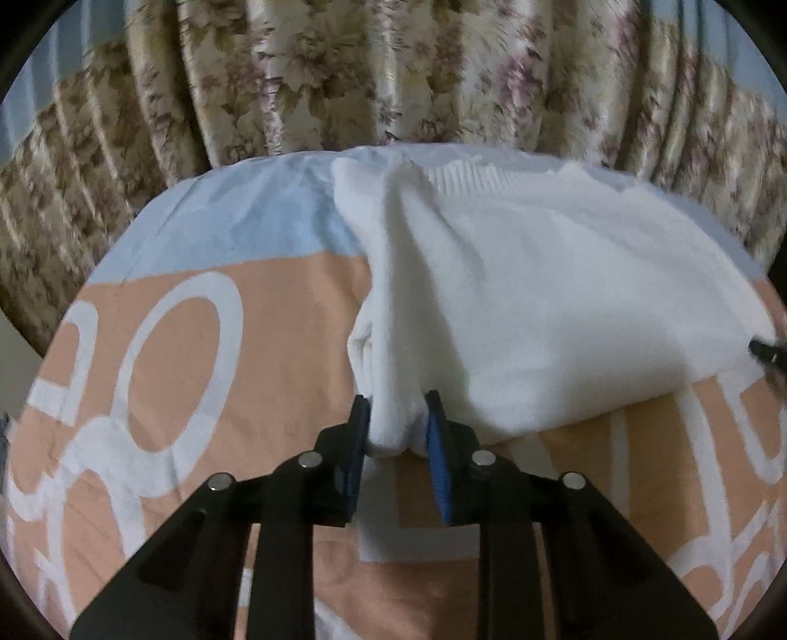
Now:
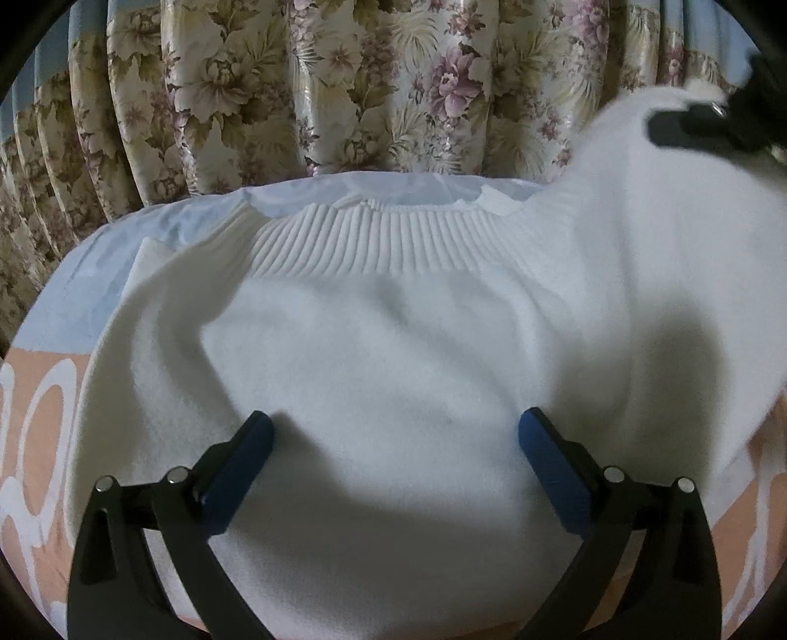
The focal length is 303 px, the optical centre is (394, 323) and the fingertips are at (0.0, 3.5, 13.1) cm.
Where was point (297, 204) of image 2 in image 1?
[432, 160]
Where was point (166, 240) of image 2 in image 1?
[305, 179]
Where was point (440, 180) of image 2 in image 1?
[526, 156]
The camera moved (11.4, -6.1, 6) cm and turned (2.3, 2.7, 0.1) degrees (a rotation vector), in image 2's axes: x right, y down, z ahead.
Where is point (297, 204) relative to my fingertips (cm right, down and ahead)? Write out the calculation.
Same point in image 1: (432, 160)
Lens distortion: too large to triangulate
Depth by eye ≈ 25.6 cm
Right of the camera ≈ -9.0 cm
Down from the camera ≈ -11.1 cm
Offset = (right, down, depth) - fingertips = (-9.0, -11.1, 25.6) - (0.0, 3.5, 13.1) = (-9.0, -14.6, 12.5) cm
If I closed now, would that point be between the fingertips? no
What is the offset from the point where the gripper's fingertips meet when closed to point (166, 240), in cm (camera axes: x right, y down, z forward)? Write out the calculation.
Same point in image 1: (305, 179)
Lens distortion: too large to triangulate
Depth by eye ≈ 22.6 cm
Right of the camera ≈ -22.1 cm
Down from the camera ≈ -8.0 cm
Offset = (right, down, depth) - fingertips = (-22.1, -8.0, 22.6) - (0.0, 3.5, 13.1) = (-22.1, -11.5, 9.5) cm
If I closed now, would that point be between the fingertips? no
